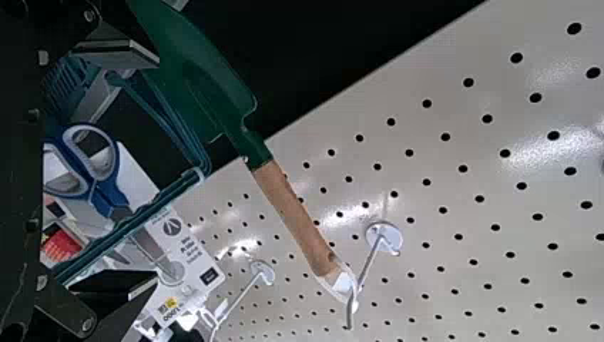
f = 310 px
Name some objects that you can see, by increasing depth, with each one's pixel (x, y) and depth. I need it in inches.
- green garden trowel: [212, 100]; 7.3 in
- white pegboard: [483, 141]; 8.6 in
- blue handled scissors: [94, 183]; 10.8 in
- white pegboard hook: [383, 235]; 11.3 in
- teal wire basket: [64, 87]; 12.4 in
- white pegboard hook: [261, 270]; 15.0 in

